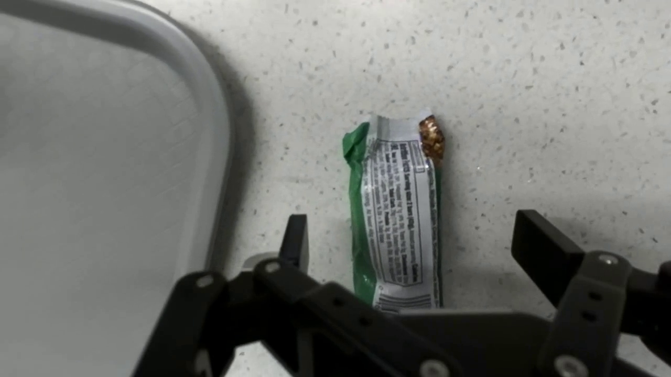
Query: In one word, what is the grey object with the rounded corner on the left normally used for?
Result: Carrying
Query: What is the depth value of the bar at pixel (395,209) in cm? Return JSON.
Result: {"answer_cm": 16.7}
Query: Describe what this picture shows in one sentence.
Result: A wrapped snack bar lies label side up on a speckled pale surface between black gripper fingers, with part of a grey tray at the left.
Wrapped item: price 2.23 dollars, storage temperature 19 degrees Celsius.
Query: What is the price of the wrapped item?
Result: 2.23 dollars
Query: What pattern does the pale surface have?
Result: It is covered in small dark and grey specks.
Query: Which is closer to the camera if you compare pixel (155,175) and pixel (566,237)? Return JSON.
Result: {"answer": "pixel (566,237)"}
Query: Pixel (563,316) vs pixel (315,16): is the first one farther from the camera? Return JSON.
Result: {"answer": false}
